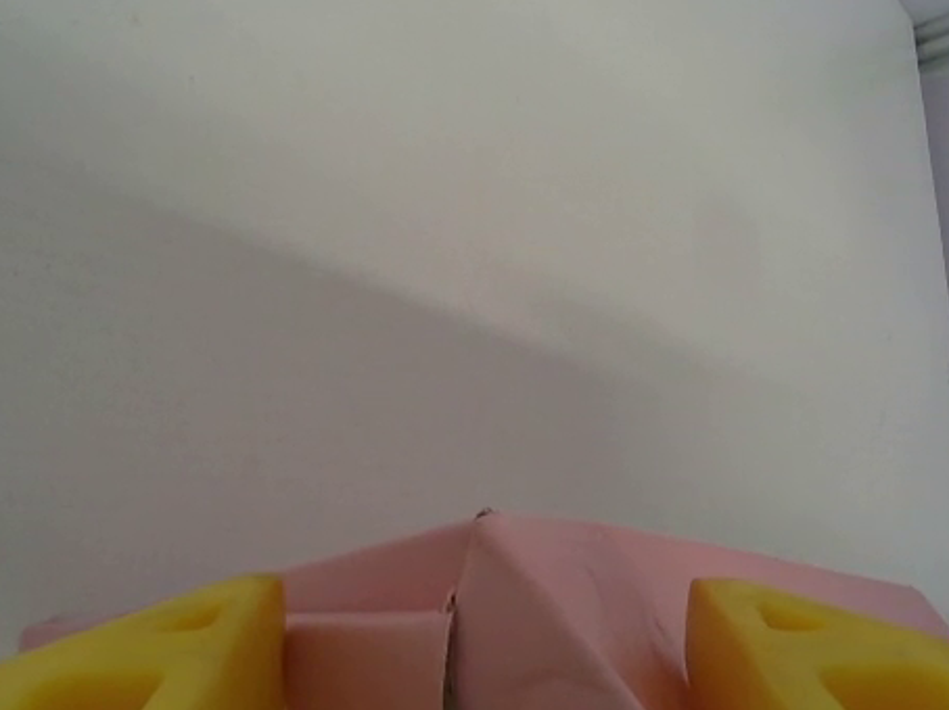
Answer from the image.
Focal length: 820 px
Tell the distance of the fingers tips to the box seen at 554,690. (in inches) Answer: ~0.5 inches
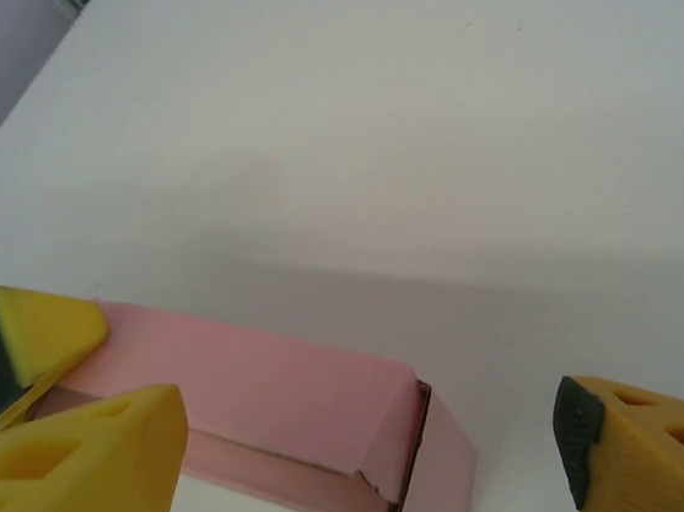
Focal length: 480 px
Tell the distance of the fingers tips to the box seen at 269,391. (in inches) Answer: ~2.2 inches
